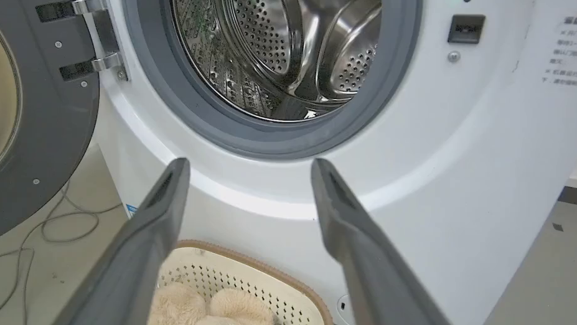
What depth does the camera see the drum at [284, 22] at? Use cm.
66.7 centimeters.
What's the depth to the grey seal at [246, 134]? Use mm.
415 millimeters.
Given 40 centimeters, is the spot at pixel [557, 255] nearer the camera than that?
No.
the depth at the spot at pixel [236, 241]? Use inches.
19.3 inches.
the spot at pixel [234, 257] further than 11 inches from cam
Yes.
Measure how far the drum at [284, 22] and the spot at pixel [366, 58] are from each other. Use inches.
7.8 inches.
